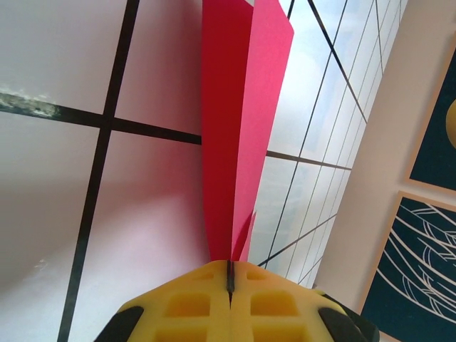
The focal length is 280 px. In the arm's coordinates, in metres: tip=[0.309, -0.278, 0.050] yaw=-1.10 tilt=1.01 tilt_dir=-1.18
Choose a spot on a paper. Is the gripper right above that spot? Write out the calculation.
Paper: pixel (239, 128)
Spot straight below the gripper: (145, 230)
Gap right in the picture ≈ 0.038 m
Gap up in the picture ≈ 0.035 m
Picture right, in the arm's axes = (cos(yaw), sin(yaw)) = (cos(-1.10), sin(-1.10)) = (0.454, -0.891)
Picture up, in the arm's axes = (-sin(yaw), cos(yaw)) = (0.891, 0.454)
Move = gap right * picture right + gap up * picture up = 0.038 * (0.454, -0.891) + 0.035 * (0.891, 0.454) = (0.048, -0.018) m
Target = tip + move = (0.309, -0.278) + (0.048, -0.018) = (0.357, -0.296) m
Length of the move = sqrt(0.048^2 + (-0.018)^2) = 0.051 m
Lined up (within 0.02 m)? 0.051 >= 0.02, so no
